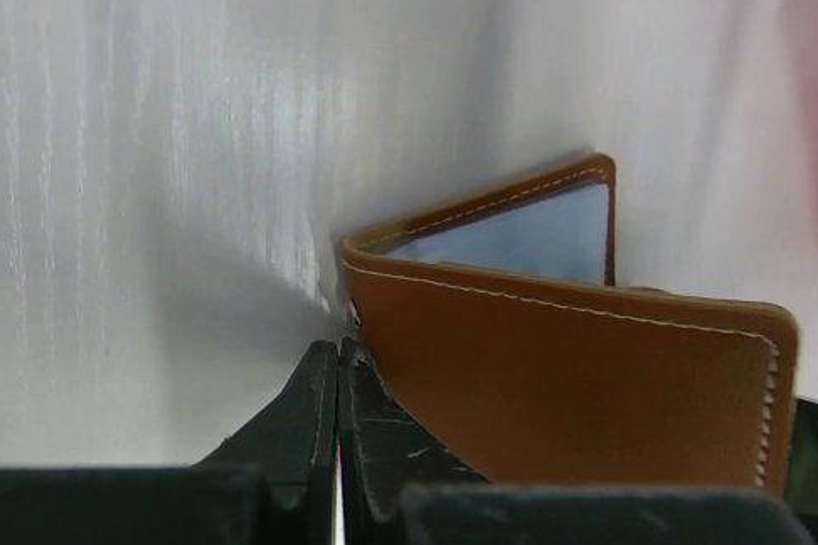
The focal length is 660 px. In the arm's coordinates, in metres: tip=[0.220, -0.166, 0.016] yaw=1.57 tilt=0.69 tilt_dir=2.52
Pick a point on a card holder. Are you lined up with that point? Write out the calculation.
Card holder: at (552, 374)
Where the gripper would land, going straight down: (332, 351)
Error right in the picture ≈ 0.021 m
Error up in the picture ≈ 0.011 m (measured in the arm's xy plane; from this camera angle, the point appears below the landing spot)
Picture right, in the arm's axes = (cos(yaw), sin(yaw)) = (cos(1.57), sin(1.57)) = (0.001, 1.000)
Picture up, in the arm's axes = (-sin(yaw), cos(yaw)) = (-1.000, 0.001)
Move = error right × picture right + error up × picture up = 0.021 × (0.001, 1.000) + 0.011 × (-1.000, 0.001) = (-0.011, 0.021) m
New position = tip + move = (0.220, -0.166) + (-0.011, 0.021) = (0.209, -0.145) m
Distance to move = √((-0.011)² + 0.021²) = 0.024 m
Lined up (within 0.02 m)? 0.024 ≥ 0.02, so no
